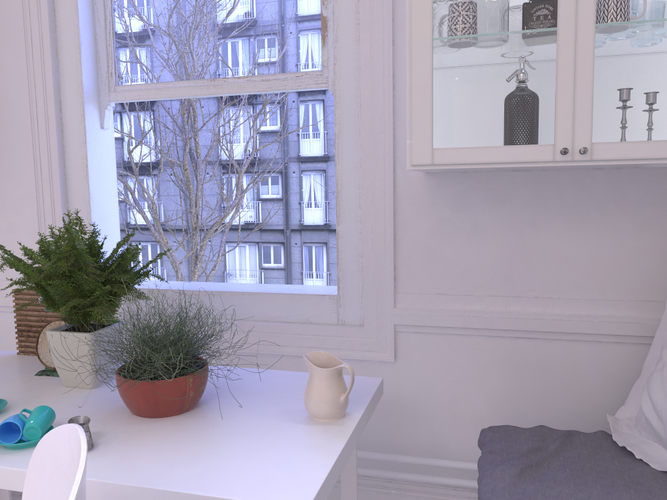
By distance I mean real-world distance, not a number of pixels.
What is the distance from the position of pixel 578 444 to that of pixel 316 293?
974 mm

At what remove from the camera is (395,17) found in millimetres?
1886

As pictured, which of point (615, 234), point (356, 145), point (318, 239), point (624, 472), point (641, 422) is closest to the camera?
point (624, 472)

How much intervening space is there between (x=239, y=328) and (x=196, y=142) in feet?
6.10

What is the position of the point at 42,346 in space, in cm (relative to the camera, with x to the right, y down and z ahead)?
(-93, 31, 184)

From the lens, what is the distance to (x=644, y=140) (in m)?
1.38

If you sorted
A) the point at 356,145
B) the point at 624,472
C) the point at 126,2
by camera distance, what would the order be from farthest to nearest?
the point at 126,2
the point at 356,145
the point at 624,472

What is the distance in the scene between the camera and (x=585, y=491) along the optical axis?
133cm

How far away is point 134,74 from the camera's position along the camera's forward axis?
7.63ft

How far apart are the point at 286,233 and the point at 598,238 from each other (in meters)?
4.05

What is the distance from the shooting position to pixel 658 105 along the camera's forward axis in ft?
4.47

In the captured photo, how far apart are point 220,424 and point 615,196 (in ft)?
4.38

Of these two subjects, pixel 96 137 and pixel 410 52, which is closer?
pixel 410 52

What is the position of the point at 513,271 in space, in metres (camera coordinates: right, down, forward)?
(0.58, 0.07, 1.87)

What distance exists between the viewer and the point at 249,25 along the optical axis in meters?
2.17

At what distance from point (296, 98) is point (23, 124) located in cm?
339

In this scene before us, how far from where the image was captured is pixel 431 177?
191 cm

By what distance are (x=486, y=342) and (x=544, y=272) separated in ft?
0.97

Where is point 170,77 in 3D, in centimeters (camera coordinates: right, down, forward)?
(-64, -68, 228)

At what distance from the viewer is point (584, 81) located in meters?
1.40

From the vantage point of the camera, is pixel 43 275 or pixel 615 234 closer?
pixel 43 275

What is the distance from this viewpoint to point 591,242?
1802 mm

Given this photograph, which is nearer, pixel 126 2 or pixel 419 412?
pixel 419 412
